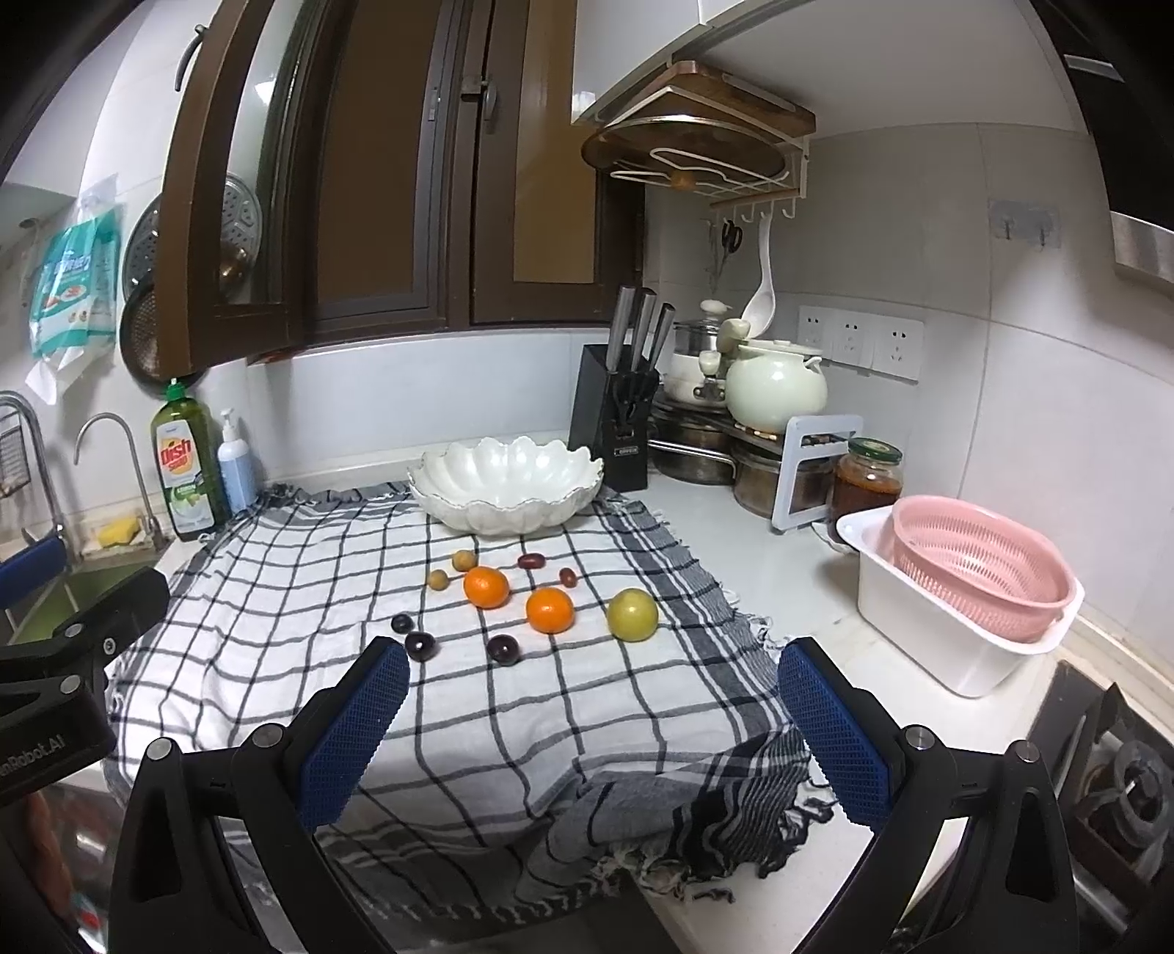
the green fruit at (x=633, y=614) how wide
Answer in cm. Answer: 4.8 cm, roughly.
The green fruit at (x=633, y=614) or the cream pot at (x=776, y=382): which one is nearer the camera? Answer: The green fruit sits closer.
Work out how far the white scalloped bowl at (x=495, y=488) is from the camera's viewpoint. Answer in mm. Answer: Approximately 725 mm.
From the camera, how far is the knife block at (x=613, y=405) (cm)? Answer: 68.1 cm.
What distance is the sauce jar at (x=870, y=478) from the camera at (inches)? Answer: 20.8 in.
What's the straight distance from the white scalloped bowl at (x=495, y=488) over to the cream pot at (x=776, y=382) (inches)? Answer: 18.1 in or so.
